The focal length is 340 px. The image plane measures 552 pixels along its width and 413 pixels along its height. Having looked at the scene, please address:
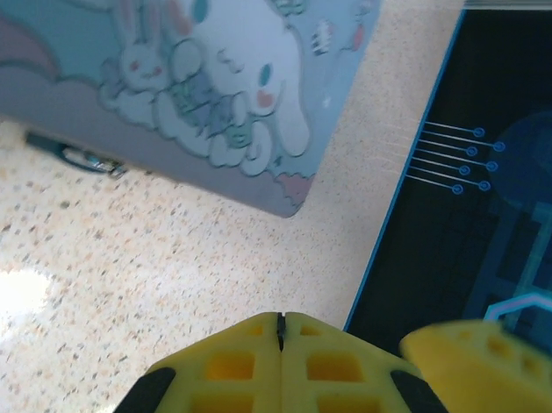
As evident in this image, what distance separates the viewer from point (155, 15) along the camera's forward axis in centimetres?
8.2

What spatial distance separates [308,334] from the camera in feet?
0.26

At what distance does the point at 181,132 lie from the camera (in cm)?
10.0

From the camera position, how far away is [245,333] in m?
0.08

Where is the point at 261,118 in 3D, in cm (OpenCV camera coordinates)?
(-0.6, -3.3, 12.8)

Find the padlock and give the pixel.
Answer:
(80, 154)

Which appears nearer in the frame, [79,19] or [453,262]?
[79,19]

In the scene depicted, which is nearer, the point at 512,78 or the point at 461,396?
the point at 461,396

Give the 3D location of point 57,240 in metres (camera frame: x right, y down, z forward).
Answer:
(-0.100, 0.016, 0.155)

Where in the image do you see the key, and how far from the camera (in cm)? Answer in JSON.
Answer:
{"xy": [279, 330], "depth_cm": 7.9}

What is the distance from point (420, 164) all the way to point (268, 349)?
2.183 feet

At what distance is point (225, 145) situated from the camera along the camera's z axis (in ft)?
0.38

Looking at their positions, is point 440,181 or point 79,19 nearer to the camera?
point 79,19

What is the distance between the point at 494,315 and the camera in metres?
0.56

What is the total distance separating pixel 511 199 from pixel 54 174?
660mm

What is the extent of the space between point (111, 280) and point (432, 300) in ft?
1.92

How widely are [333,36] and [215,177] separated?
85mm

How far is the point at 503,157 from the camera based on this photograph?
59.4cm

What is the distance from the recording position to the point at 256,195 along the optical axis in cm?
14.1
